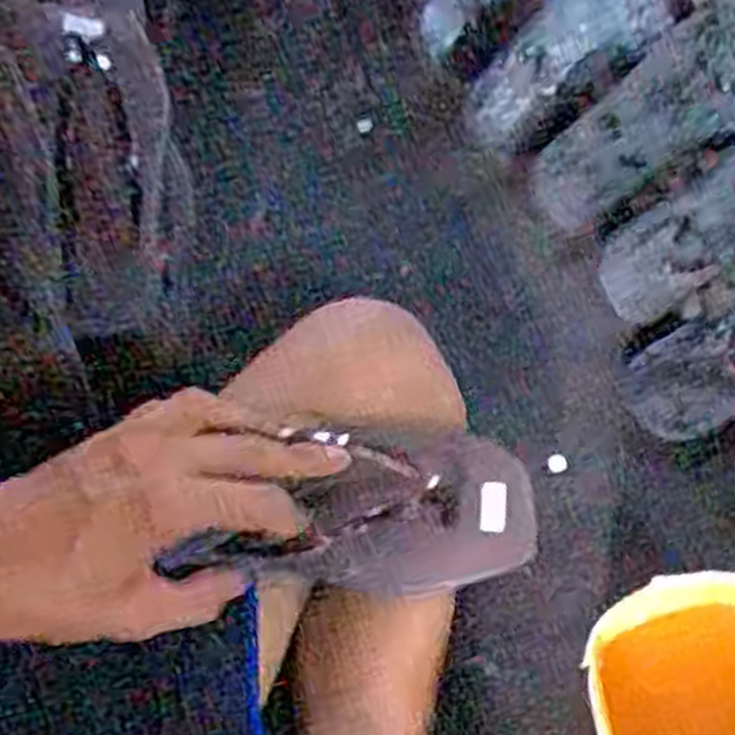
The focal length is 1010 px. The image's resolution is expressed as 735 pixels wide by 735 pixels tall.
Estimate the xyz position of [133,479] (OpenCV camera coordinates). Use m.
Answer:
(-0.092, 0.048, 0.440)

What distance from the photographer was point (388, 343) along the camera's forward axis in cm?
58.6

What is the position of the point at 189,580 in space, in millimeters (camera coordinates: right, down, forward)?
(-77, 98, 474)

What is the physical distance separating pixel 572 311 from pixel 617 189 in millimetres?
96

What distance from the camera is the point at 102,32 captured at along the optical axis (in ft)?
2.264

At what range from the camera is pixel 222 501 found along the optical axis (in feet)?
1.489

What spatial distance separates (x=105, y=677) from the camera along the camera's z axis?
0.452 m

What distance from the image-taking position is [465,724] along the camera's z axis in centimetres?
53.2

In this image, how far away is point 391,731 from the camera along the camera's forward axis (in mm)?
524

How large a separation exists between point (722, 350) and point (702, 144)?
0.542ft

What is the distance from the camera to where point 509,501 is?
20.53 inches

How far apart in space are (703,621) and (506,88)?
0.424m

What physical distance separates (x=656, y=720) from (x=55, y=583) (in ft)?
0.949

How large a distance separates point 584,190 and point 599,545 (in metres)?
0.248

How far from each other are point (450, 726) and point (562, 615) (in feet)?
0.301

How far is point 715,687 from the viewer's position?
0.484m

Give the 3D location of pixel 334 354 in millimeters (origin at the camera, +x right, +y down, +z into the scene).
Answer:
(-14, -5, 582)

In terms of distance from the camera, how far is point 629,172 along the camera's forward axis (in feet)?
2.291
